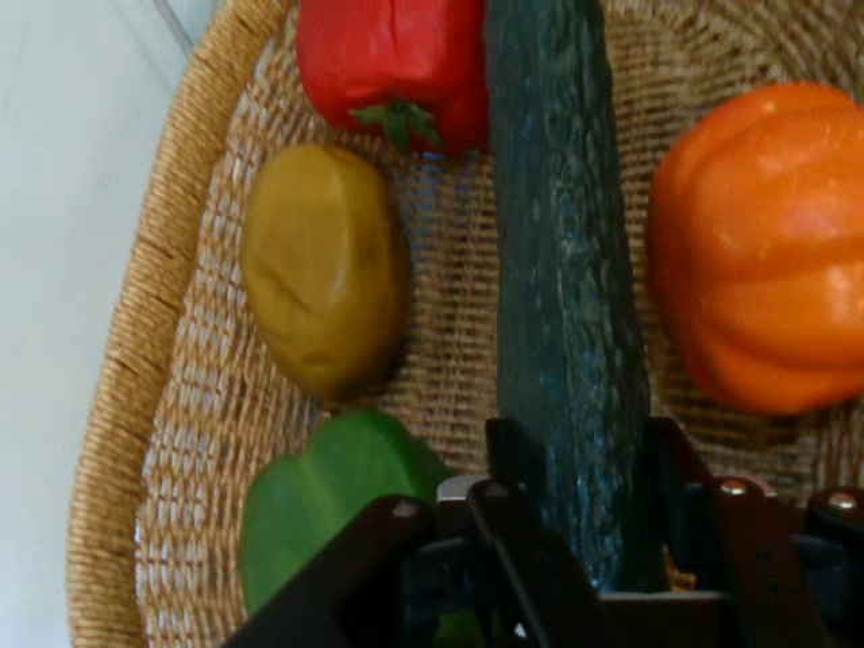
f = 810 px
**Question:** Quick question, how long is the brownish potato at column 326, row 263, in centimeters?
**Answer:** It measures roughly 8.9 centimeters.

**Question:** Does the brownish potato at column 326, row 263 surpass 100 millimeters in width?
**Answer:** no

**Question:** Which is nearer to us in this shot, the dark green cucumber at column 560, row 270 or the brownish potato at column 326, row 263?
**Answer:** It looks like the dark green cucumber is nearer.

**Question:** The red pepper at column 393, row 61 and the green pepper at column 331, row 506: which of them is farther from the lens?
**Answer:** My answer is the red pepper.

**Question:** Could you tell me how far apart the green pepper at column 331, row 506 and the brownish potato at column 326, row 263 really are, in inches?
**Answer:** My estimate is 3.1 inches.

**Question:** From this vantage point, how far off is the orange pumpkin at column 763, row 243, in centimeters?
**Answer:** It's about 18.3 centimeters away.

